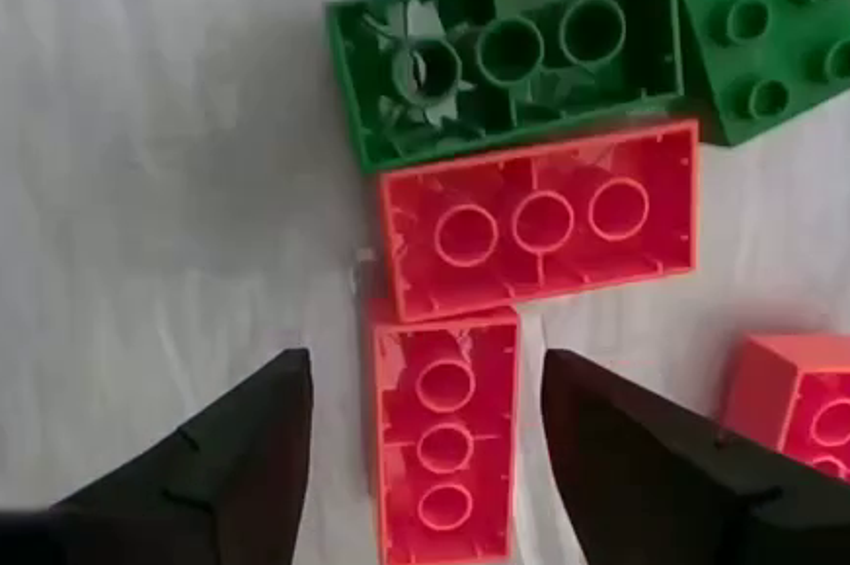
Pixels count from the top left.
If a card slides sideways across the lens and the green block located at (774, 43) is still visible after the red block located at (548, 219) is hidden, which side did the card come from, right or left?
left
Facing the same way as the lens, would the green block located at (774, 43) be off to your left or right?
right
